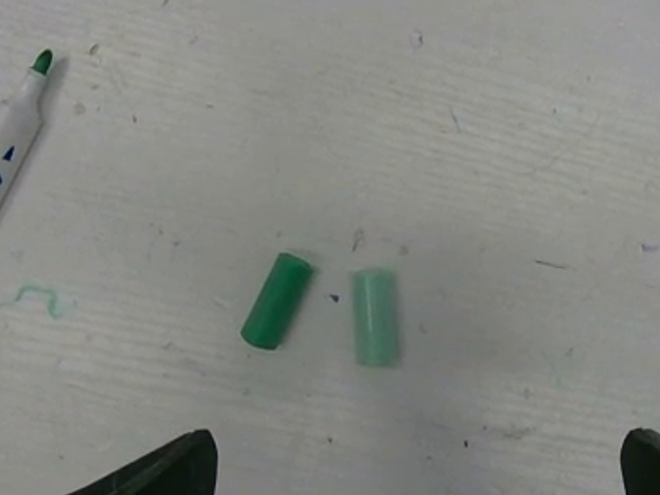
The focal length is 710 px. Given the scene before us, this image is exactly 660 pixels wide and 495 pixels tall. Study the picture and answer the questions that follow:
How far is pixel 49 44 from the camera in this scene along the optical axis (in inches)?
9.47

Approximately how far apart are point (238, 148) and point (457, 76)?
0.073 meters

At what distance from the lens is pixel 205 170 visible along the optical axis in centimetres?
23.7

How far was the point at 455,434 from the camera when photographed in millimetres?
231

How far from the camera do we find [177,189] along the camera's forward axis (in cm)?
23.8

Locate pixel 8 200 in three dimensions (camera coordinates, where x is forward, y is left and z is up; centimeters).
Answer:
(24.5, 10.3, 1.4)

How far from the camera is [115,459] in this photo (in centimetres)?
24.6

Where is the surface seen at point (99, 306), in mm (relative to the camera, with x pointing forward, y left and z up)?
(243, 75, -20)

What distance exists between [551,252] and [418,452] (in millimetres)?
80

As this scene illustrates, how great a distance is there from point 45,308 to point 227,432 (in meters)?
0.072

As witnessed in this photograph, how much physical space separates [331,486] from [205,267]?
8.5 centimetres

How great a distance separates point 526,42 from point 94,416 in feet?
0.614

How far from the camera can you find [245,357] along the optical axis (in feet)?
0.782

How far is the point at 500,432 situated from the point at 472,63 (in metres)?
0.120

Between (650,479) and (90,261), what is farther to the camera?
(90,261)

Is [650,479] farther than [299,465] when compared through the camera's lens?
No

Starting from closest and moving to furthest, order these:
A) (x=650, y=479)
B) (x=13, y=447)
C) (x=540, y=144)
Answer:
1. (x=650, y=479)
2. (x=540, y=144)
3. (x=13, y=447)

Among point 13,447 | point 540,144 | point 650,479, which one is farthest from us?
point 13,447

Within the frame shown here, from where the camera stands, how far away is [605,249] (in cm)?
22.2

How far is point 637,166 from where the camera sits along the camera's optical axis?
0.220 metres

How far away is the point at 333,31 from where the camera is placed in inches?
9.04

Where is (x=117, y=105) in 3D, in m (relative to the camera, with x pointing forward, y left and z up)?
(0.239, 0.066, 0.044)
